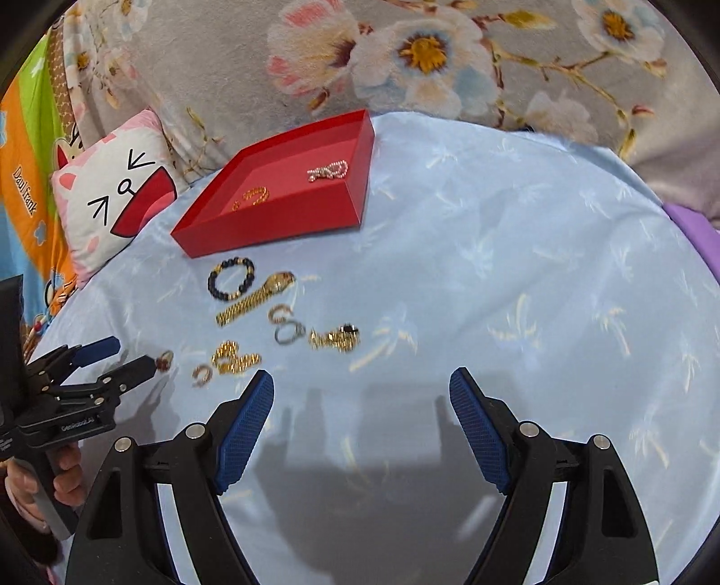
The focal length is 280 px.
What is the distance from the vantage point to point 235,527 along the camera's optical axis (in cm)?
10.8

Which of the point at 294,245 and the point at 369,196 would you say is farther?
the point at 369,196

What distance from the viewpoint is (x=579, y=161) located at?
24.0 centimetres

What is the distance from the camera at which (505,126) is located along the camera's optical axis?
33.4 cm

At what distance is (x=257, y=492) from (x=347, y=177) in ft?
0.817

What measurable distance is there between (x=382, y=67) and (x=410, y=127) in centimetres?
11.3

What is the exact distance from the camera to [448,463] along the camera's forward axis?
120mm

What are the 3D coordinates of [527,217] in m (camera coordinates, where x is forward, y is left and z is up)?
(0.223, -0.158, 0.082)

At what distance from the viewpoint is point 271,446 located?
5.64 inches

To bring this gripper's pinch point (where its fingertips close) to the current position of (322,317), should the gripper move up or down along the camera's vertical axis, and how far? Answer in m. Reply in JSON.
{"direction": "up", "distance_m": 0.026}

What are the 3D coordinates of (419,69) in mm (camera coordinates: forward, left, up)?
(293, -84, 339)

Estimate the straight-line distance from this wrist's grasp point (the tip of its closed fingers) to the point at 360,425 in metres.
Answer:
0.036

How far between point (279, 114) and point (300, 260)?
0.365 meters

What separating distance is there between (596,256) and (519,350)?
5.24 inches

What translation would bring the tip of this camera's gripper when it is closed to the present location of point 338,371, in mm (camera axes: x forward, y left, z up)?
(43, 16, -7)

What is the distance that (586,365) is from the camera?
13.3 cm

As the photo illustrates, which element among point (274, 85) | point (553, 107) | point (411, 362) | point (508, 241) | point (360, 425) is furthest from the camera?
point (274, 85)

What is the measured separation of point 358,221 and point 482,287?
0.132 metres

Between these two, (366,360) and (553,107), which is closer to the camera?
(366,360)

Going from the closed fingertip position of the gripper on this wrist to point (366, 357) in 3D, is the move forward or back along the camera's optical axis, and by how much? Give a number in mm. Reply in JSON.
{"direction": "forward", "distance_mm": 46}

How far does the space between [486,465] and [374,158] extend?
36.8cm

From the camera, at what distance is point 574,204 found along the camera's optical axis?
219 mm

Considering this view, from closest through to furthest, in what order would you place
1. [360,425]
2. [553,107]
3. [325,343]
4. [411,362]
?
[360,425], [411,362], [325,343], [553,107]

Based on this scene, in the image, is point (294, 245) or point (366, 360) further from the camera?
point (294, 245)

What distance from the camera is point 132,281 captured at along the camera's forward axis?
33.0 cm

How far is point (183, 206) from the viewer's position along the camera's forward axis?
1.432 feet

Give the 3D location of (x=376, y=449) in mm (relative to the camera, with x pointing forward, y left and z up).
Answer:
(134, -8, -78)
